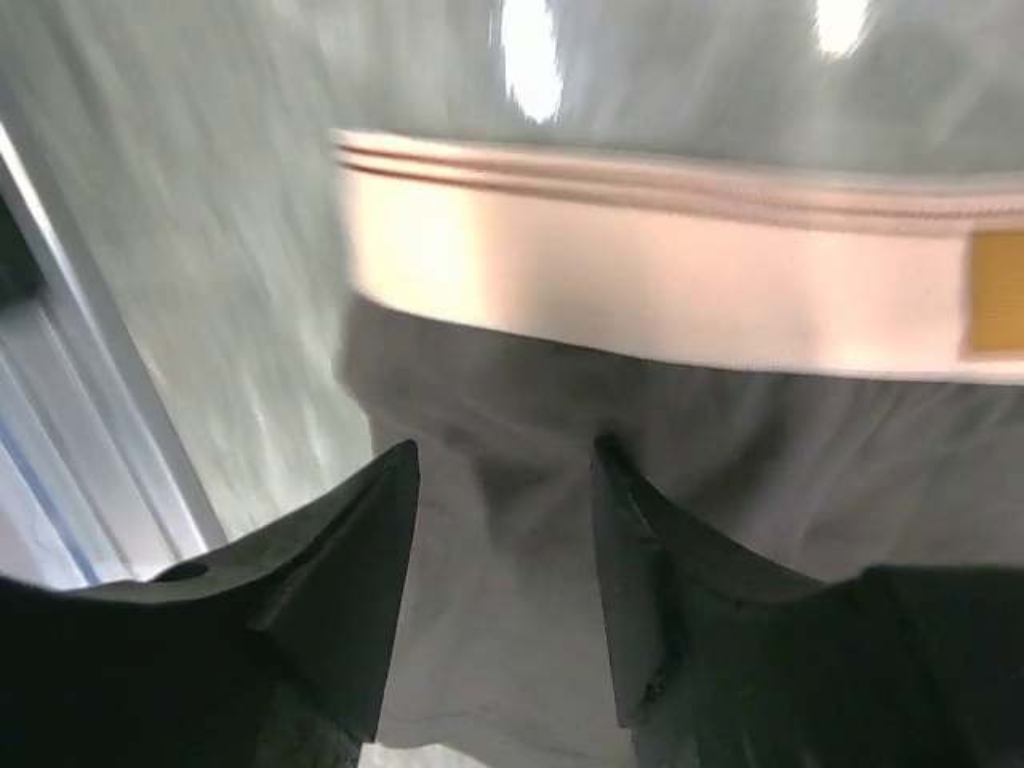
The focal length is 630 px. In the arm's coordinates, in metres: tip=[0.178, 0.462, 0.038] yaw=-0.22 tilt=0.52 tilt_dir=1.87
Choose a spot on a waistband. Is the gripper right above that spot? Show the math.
Waistband: at (640, 272)
Going straight down, the gripper lands at: (519, 431)
Offset right in the picture ≈ 0.028 m
Offset up in the picture ≈ 0.043 m
Picture right, in the arm's axes = (cos(yaw), sin(yaw)) = (cos(-0.22), sin(-0.22)) = (0.976, -0.218)
Picture up, in the arm's axes = (-sin(yaw), cos(yaw)) = (0.218, 0.976)
Move = offset right × picture right + offset up × picture up = 0.028 × (0.976, -0.218) + 0.043 × (0.218, 0.976) = (0.037, 0.036) m
New position = tip + move = (0.178, 0.462) + (0.037, 0.036) = (0.215, 0.498) m
Distance to move = √(0.037² + 0.036²) = 0.052 m
Lined up (within 0.02 m)? 0.052 ≥ 0.02, so no
